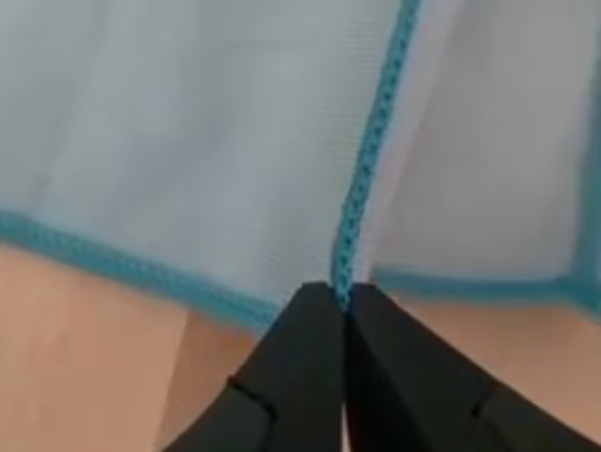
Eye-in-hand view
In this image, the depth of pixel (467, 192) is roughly 18 cm.
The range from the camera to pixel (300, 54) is 17 cm.
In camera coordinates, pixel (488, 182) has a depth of 18 cm.
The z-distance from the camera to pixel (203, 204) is 17 cm.
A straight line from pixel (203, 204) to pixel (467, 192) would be 6 cm long.
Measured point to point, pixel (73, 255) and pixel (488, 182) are 9 cm apart.
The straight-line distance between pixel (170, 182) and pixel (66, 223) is 2 cm.
